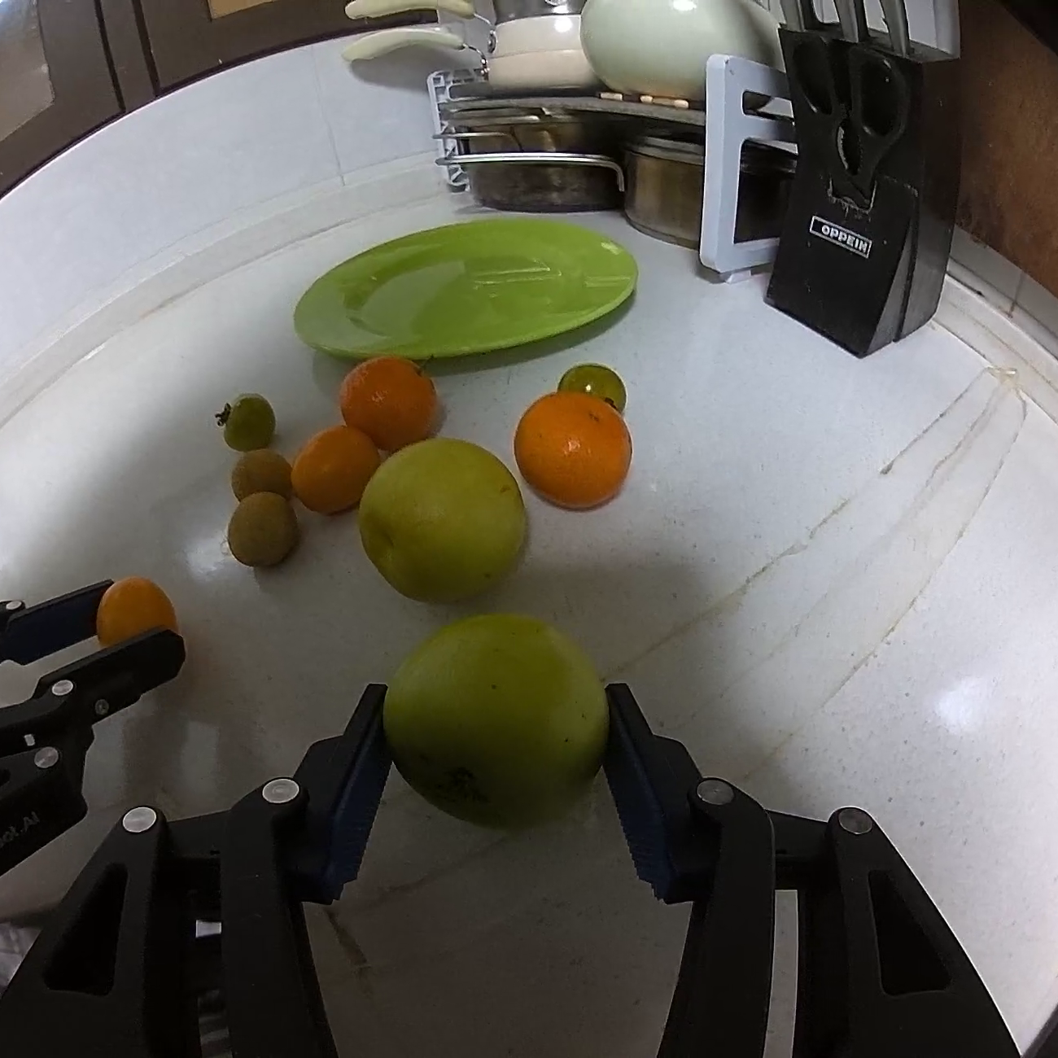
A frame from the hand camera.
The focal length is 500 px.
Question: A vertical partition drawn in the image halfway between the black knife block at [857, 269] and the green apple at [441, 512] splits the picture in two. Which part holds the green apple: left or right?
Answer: left

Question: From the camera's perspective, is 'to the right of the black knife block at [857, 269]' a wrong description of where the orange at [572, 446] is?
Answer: yes

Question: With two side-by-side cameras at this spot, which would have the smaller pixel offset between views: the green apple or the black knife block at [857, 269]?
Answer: the black knife block

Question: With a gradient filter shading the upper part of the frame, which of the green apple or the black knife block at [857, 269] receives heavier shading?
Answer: the black knife block

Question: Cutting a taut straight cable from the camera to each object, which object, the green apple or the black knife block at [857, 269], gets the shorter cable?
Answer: the green apple

